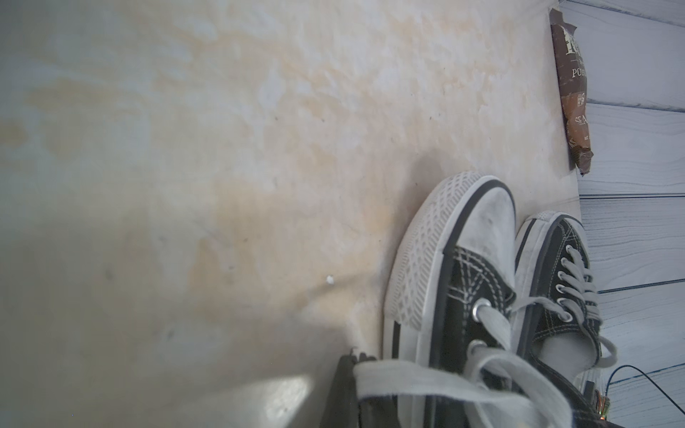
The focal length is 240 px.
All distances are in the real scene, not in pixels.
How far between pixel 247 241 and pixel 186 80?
4.6 cm

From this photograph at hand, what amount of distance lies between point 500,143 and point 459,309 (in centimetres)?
19.4

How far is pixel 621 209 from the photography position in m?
0.516

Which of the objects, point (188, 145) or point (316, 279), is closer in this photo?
point (188, 145)

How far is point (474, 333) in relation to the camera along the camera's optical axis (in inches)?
4.02

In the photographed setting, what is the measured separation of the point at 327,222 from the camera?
96 millimetres

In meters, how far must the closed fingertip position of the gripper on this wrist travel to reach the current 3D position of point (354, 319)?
0.015

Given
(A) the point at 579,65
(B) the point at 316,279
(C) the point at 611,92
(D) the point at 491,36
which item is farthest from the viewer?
(C) the point at 611,92

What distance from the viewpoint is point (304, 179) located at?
0.297 feet

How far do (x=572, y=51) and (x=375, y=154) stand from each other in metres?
0.568

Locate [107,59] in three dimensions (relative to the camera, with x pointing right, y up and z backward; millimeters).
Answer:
(-58, 38, -58)

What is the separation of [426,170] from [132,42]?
132 mm

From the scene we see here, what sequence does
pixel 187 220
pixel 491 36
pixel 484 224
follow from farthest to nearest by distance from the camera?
pixel 491 36, pixel 484 224, pixel 187 220

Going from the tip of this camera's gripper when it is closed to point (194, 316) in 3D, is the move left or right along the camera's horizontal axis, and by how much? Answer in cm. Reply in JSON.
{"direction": "left", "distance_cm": 4.3}

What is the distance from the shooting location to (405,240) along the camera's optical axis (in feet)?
0.373

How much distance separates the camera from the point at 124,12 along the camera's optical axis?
0.198 feet

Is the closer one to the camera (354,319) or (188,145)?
(188,145)

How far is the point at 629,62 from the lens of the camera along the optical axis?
48.3cm

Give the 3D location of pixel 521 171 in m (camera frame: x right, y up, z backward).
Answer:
(0.191, 0.058, -0.268)

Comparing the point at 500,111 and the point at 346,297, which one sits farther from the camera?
the point at 500,111

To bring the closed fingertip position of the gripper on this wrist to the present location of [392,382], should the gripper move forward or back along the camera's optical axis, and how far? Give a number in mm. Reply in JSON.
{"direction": "back", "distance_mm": 20}

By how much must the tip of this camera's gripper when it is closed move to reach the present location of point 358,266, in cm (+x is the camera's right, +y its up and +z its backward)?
(0.3, 3.4, -0.9)

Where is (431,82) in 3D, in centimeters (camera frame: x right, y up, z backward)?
(5.2, 8.7, -15.5)

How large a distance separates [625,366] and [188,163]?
85.9 centimetres

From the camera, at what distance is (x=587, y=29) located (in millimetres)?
514

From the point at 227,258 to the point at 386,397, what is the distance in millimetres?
60

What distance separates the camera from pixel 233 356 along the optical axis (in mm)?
70
